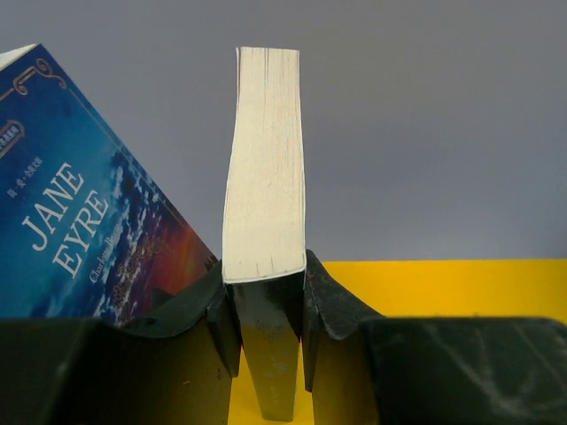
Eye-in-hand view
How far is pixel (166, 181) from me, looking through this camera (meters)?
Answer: 0.429
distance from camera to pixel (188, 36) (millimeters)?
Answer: 309
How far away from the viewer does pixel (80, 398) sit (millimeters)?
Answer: 35
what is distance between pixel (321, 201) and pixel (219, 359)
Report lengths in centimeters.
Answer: 40.3
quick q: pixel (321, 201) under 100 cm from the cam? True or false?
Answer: true
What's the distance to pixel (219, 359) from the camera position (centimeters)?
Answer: 8.7
